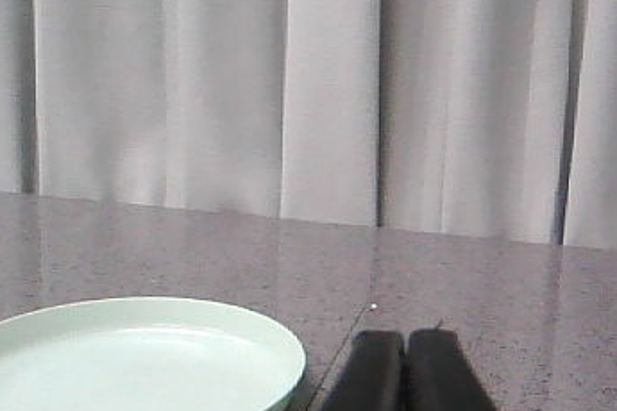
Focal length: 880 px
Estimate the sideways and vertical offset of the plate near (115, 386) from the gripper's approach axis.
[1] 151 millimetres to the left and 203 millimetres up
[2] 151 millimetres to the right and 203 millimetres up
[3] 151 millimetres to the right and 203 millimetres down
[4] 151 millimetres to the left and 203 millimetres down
4

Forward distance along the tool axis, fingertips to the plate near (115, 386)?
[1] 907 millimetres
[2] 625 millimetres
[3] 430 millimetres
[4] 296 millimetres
4

